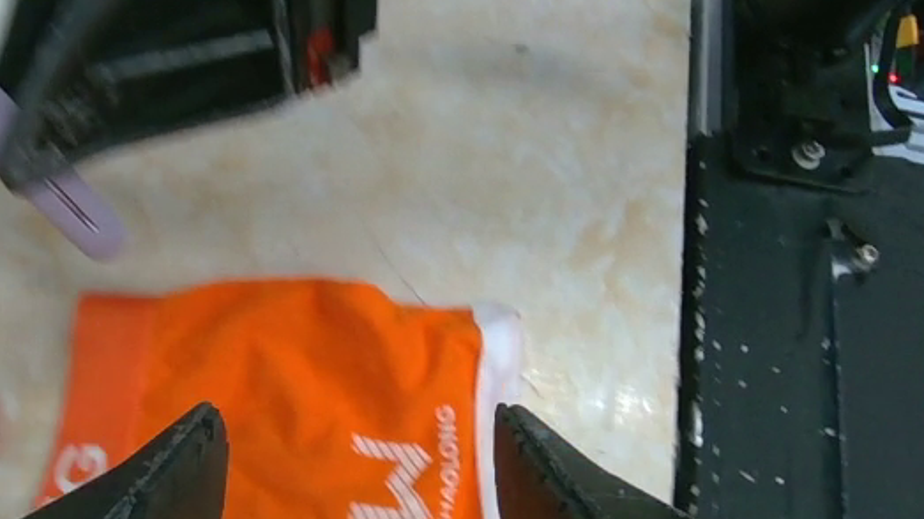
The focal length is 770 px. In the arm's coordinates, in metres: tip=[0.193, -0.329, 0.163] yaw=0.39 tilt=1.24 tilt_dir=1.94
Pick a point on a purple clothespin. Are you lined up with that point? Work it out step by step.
Purple clothespin: at (62, 195)
Going straight down, the gripper lands at: (339, 515)
Offset right in the image: about -0.081 m
Offset up in the image: about 0.076 m
Image right, in the arm's axes = (cos(yaw), sin(yaw)) = (cos(0.39), sin(0.39)) = (0.925, 0.380)
Image up, in the arm's axes = (-sin(yaw), cos(yaw)) = (-0.380, 0.925)
Move = offset right * image right + offset up * image up = -0.081 * (0.925, 0.380) + 0.076 * (-0.380, 0.925) = (-0.104, 0.040) m
Goal = tip + move = (0.193, -0.329) + (-0.104, 0.040) = (0.089, -0.289) m
Distance to move = sqrt((-0.104)^2 + 0.040^2) = 0.111 m
Lined up (within 0.02 m)? 0.111 >= 0.02, so no
